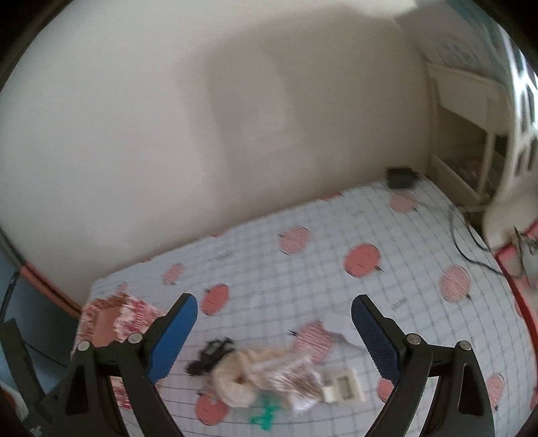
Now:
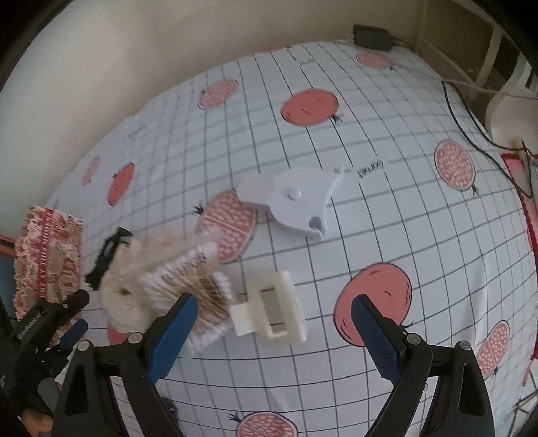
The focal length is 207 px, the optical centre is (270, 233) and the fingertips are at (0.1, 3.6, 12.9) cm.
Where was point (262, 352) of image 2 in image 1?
[334, 413]
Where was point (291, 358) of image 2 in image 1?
[351, 416]
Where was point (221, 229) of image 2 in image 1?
[311, 346]
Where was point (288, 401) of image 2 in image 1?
out of view
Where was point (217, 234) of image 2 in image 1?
[308, 349]
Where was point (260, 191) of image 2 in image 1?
[337, 325]
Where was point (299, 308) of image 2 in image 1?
[359, 387]
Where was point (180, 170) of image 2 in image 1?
[274, 303]
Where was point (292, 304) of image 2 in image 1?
[355, 385]
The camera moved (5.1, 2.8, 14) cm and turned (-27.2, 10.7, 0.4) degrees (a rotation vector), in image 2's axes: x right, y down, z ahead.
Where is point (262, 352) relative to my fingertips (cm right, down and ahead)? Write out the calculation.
Match in image 1: (334, 413)
Lens distortion: too large to triangulate
Depth ≈ 16.2 cm
Right of the camera ≈ -0.7 cm
Down from the camera ≈ 10.6 cm
From the fingertips = (right, down, depth) - fingertips = (-0.7, 10.6, 16.2) - (0.1, 3.6, 12.9) = (-0.8, 7.0, 3.3) cm
If I closed now, would that point be between the fingertips? no
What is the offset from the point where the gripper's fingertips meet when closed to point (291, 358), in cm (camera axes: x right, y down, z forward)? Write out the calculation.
Match in image 1: (351, 416)
Lens distortion: too large to triangulate
Depth ≈ 15.5 cm
Right of the camera ≈ 1.8 cm
Down from the camera ≈ 10.8 cm
From the fingertips = (right, down, depth) - fingertips = (1.8, 10.8, 15.5) - (0.1, 3.6, 12.9) = (1.7, 7.2, 2.6) cm
If I closed now, would that point be between the fingertips? no
